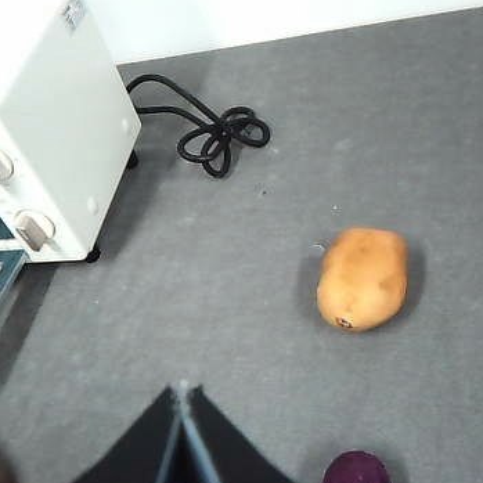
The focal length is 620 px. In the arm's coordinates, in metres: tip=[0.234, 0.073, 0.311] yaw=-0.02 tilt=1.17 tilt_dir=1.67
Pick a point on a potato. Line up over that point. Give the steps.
Potato: pixel (361, 289)
Going straight down, the gripper lands: below the image
Offset right in the image ≈ 0.067 m
Offset up in the image ≈ 0.239 m
Image right, in the arm's axes = (cos(yaw), sin(yaw)) = (cos(-0.02), sin(-0.02)) = (1.000, -0.020)
Image up, in the arm's axes = (-sin(yaw), cos(yaw)) = (0.020, 1.000)
Move = offset right × image right + offset up × image up = 0.067 × (1.000, -0.020) + 0.239 × (0.020, 1.000) = (0.072, 0.238) m
Goal = tip + move = (0.234, 0.073) + (0.072, 0.238) = (0.306, 0.311) m
Length of the move = √(0.072² + 0.238²) = 0.249 m
Already lined up (within 0.02 m)? 0.249 ≥ 0.02, so no
